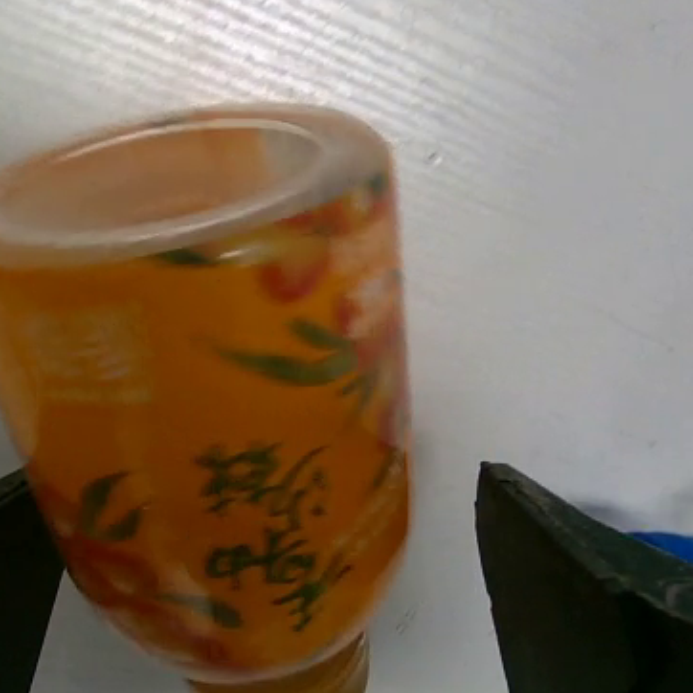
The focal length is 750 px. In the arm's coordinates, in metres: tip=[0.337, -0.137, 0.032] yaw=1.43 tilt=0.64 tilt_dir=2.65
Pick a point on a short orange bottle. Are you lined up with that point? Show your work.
Short orange bottle: pixel (207, 425)
Where the gripper would land if lowered straight down: (252, 444)
Error right in the image ≈ -0.018 m
Error up in the image ≈ 0.028 m
Image right, in the arm's axes = (cos(yaw), sin(yaw)) = (cos(1.43), sin(1.43)) = (0.140, 0.990)
Image up, in the arm's axes = (-sin(yaw), cos(yaw)) = (-0.990, 0.140)
Move = error right * image right + error up * image up = -0.018 * (0.140, 0.990) + 0.028 * (-0.990, 0.140) = (-0.030, -0.014) m
Target = tip + move = (0.337, -0.137) + (-0.030, -0.014) = (0.307, -0.151) m
Distance to move = sqrt((-0.030)^2 + (-0.014)^2) = 0.033 m
Lined up (within 0.02 m)? 0.033 >= 0.02, so no
